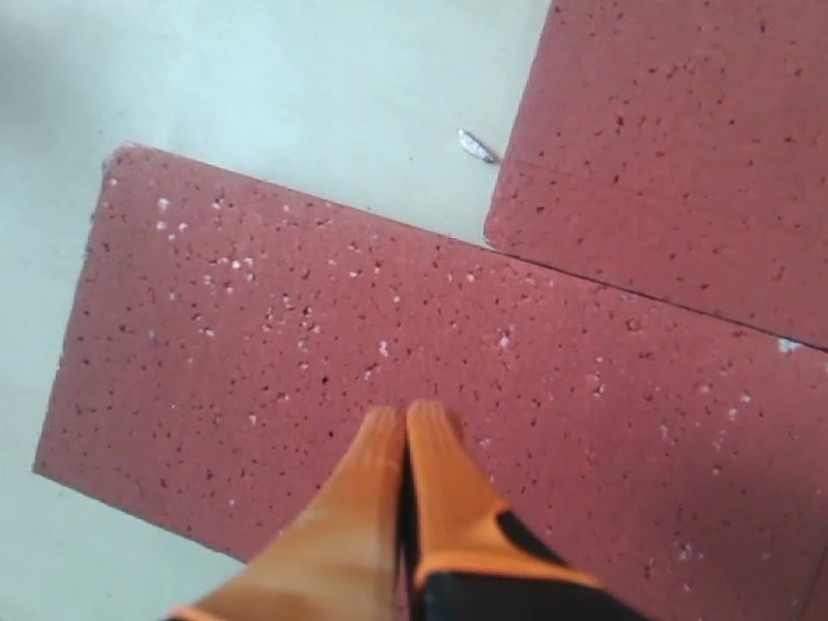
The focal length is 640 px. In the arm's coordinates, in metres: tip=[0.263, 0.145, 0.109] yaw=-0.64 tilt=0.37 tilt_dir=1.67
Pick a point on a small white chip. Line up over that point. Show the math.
Small white chip: at (478, 145)
Spot straight below the gripper: (467, 371)
Gap right in the picture ~ -0.007 m
Gap up in the picture ~ 0.072 m
Picture right, in the arm's axes = (cos(yaw), sin(yaw)) = (cos(-0.64), sin(-0.64)) = (0.802, -0.597)
Picture up, in the arm's axes = (-sin(yaw), cos(yaw)) = (0.597, 0.802)
Move = gap right * picture right + gap up * picture up = -0.007 * (0.802, -0.597) + 0.072 * (0.597, 0.802) = (0.037, 0.062) m
New position = tip + move = (0.263, 0.145) + (0.037, 0.062) = (0.300, 0.207) m
Length of the move = sqrt(0.037**2 + 0.062**2) = 0.072 m
Already lined up (within 0.02 m)? 0.072 >= 0.02, so no
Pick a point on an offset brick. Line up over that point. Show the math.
Offset brick: at (686, 155)
Spot straight below the gripper: (467, 371)
Gap right in the picture ~ 0.058 m
Gap up in the picture ~ 0.063 m
Picture right, in the arm's axes = (cos(yaw), sin(yaw)) = (cos(-0.64), sin(-0.64)) = (0.802, -0.597)
Picture up, in the arm's axes = (-sin(yaw), cos(yaw)) = (0.597, 0.802)
Move = gap right * picture right + gap up * picture up = 0.058 * (0.802, -0.597) + 0.063 * (0.597, 0.802) = (0.084, 0.016) m
New position = tip + move = (0.263, 0.145) + (0.084, 0.016) = (0.347, 0.161) m
Length of the move = sqrt(0.084**2 + 0.016**2) = 0.086 m
Already lined up (within 0.02 m)? 0.086 >= 0.02, so no
